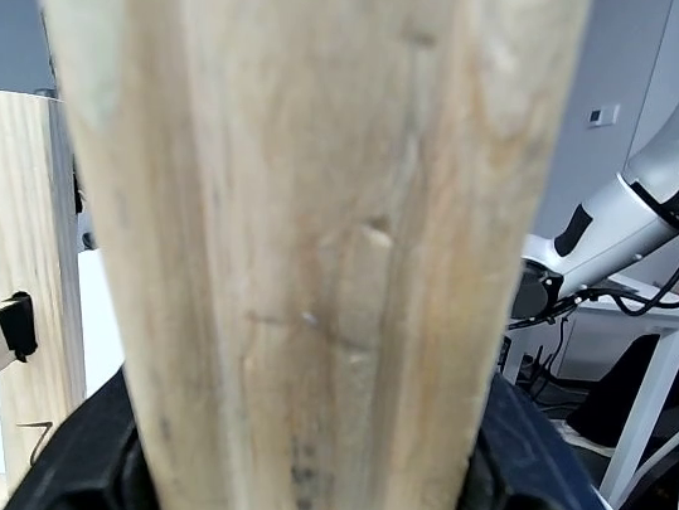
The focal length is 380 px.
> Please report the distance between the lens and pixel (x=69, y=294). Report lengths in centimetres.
18.7 centimetres.
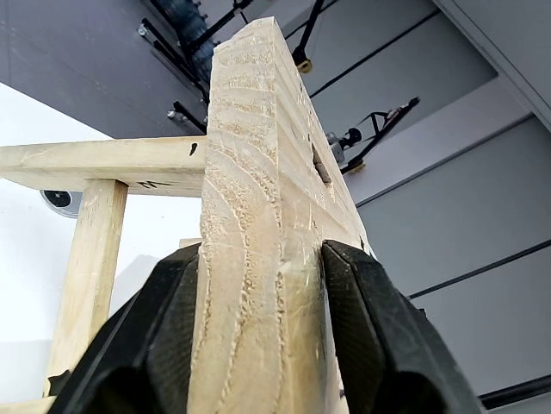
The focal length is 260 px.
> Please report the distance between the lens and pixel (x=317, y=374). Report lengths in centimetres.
7.4 centimetres.
